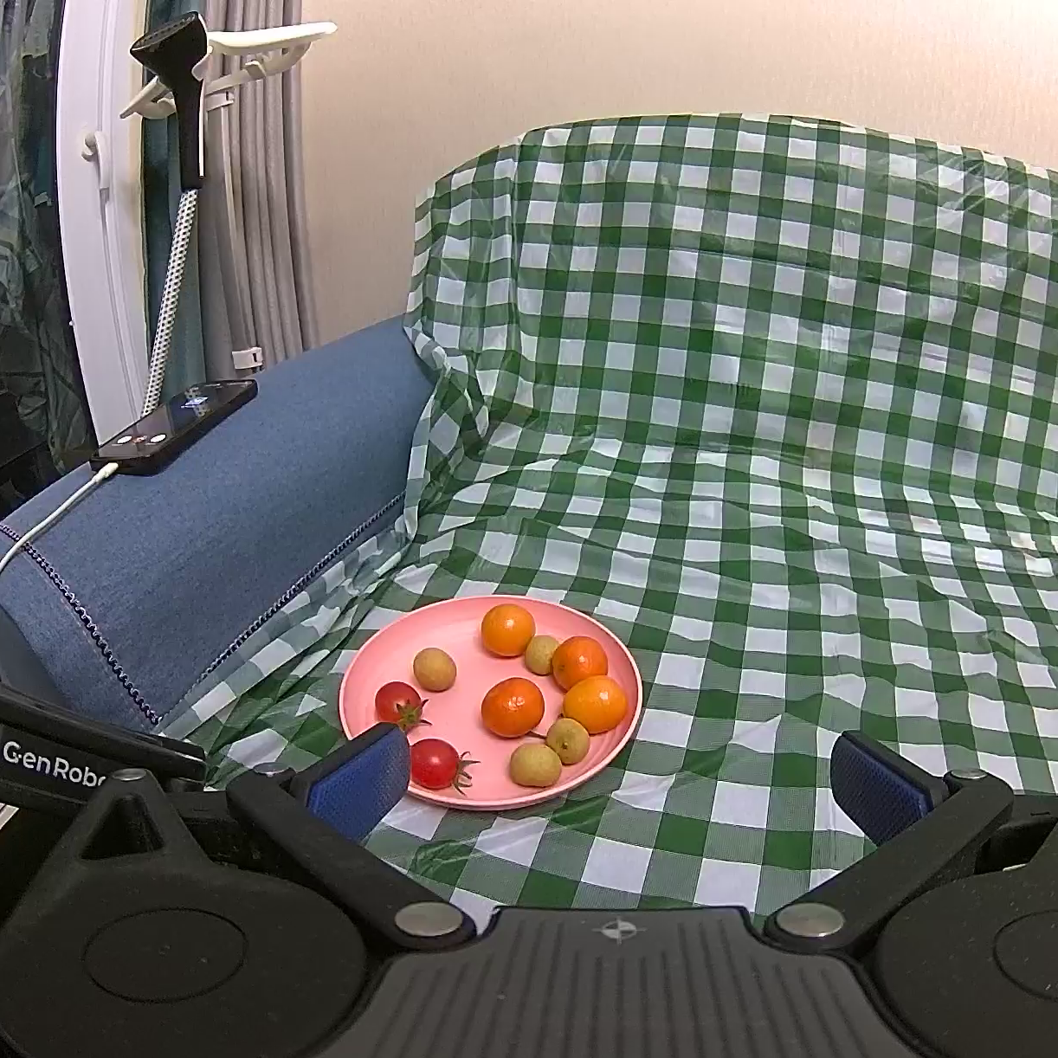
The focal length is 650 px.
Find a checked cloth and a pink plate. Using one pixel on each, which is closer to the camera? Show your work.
Checked cloth: at (938, 451), depth ≈ 69.2 cm
Pink plate: at (448, 627), depth ≈ 47.3 cm
Comparison: 47.3 < 69.2
Closer to the camera: pink plate
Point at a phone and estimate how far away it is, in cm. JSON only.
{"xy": [159, 435], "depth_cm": 38.1}
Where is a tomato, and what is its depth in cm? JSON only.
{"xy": [438, 767], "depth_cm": 35.0}
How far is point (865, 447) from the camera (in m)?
0.707
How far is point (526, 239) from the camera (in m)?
0.700
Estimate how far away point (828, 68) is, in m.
0.648
